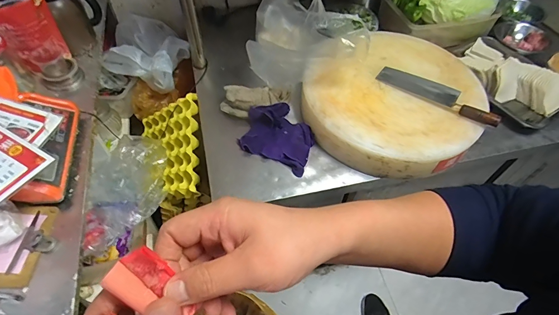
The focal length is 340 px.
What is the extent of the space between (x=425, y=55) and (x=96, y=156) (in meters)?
0.910

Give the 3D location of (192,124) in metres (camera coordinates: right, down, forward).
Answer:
(-0.235, -0.090, 0.910)

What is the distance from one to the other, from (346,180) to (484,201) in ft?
1.524

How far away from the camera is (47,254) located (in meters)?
0.576

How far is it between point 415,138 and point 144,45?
33.69 inches

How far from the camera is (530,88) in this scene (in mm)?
983

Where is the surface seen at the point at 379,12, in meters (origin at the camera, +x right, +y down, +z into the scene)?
(0.351, -0.512, 1.182)

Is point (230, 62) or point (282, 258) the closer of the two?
point (282, 258)

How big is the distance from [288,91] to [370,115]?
0.856 ft

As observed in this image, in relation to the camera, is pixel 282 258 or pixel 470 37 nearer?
pixel 282 258

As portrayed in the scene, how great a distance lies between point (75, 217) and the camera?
0.622 meters

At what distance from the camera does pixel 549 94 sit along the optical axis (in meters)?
0.976

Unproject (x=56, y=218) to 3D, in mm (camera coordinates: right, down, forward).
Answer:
(-405, 111, 609)

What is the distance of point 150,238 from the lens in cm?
120.5

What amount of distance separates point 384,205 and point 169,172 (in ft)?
2.481

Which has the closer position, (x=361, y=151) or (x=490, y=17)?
(x=361, y=151)

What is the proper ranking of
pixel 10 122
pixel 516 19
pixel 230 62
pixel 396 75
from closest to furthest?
pixel 10 122 → pixel 396 75 → pixel 230 62 → pixel 516 19

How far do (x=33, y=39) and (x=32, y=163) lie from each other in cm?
41.5

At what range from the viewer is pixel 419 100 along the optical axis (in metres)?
0.856

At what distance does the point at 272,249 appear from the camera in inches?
9.32

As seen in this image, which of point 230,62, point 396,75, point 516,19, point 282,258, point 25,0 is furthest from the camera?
point 516,19

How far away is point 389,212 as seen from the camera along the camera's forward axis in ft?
1.005

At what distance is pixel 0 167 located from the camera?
0.525 meters
